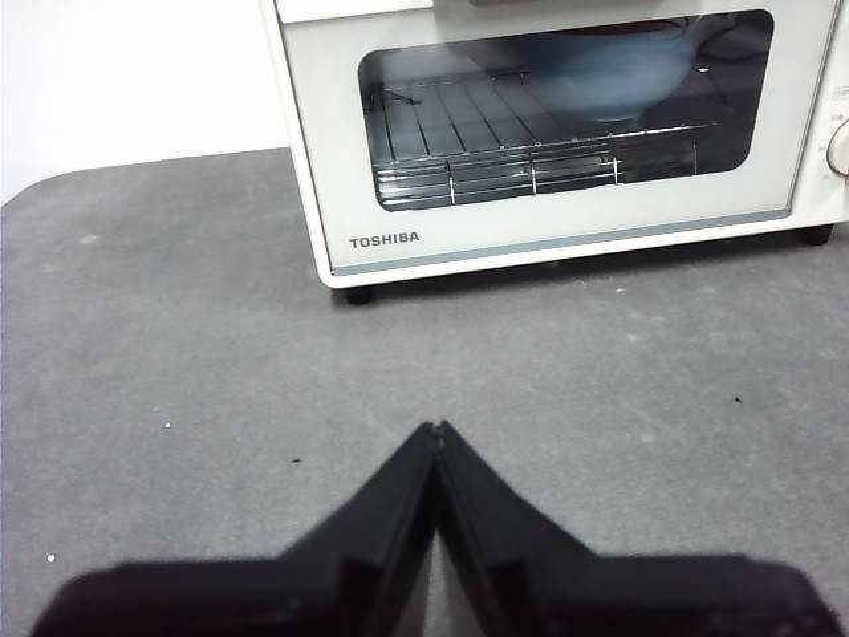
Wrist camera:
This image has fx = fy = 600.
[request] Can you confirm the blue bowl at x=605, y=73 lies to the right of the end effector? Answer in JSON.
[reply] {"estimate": true}
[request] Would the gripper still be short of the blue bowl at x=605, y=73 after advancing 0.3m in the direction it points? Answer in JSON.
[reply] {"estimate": false}
